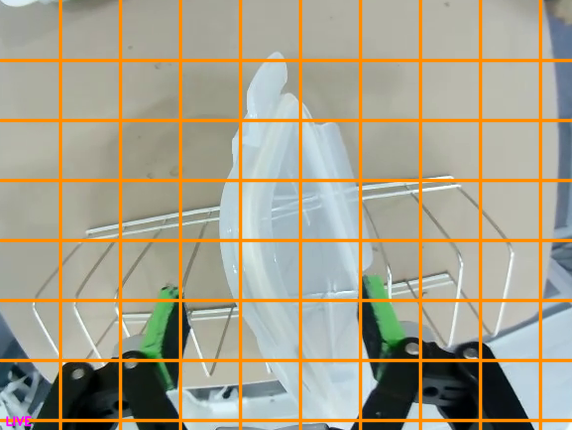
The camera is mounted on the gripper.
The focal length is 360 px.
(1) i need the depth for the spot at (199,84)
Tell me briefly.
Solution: Depth: 9.2 in.
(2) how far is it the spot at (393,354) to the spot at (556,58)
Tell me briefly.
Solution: About 56.8 in.
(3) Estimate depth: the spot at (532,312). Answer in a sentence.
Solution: It's 12.2 in away.
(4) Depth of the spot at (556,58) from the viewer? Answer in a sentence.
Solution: I'd say 38.2 in.
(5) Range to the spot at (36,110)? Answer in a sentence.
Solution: It's roughly 9.3 in from the lens.
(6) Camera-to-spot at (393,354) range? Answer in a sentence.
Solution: The spot at (393,354) sits about 3.7 in away.
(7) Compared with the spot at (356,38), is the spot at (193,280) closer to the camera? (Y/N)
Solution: N.
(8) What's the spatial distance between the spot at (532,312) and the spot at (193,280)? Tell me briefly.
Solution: Best guess: 13.5 in.
